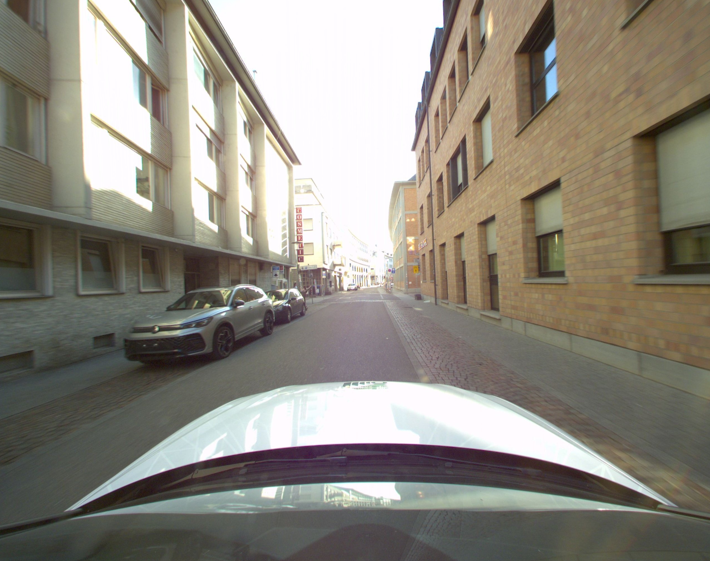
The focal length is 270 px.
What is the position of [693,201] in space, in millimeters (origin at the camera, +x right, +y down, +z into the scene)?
(4396, -1015, 3402)

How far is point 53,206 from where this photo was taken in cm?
605

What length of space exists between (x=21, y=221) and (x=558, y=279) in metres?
11.0

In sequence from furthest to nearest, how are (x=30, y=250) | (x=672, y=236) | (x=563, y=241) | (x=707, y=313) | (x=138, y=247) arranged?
(x=138, y=247), (x=30, y=250), (x=563, y=241), (x=672, y=236), (x=707, y=313)

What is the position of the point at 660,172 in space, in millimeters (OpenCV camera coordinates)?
(4409, -1537, 3782)

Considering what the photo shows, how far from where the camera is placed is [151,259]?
9500mm

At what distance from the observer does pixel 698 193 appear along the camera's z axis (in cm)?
334

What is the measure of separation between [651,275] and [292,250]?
21.9 metres

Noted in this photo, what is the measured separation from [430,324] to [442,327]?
2.15 ft

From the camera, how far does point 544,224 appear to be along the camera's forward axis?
255 inches

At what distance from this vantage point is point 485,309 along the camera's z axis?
32.4ft

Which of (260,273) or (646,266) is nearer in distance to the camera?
(646,266)

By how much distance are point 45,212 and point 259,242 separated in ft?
37.9

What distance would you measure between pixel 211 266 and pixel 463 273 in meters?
11.9

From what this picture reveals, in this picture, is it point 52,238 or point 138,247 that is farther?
point 138,247

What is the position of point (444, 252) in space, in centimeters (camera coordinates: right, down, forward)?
(529, -162, 1585)

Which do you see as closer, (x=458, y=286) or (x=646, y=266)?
(x=646, y=266)

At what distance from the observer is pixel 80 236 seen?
6.60m

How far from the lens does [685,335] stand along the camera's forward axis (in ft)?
10.8

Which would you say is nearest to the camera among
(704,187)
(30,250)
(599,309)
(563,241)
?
(704,187)

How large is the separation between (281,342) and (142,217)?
5.60m

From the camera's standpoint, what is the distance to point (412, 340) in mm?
7090

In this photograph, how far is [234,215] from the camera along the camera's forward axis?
13.1 meters
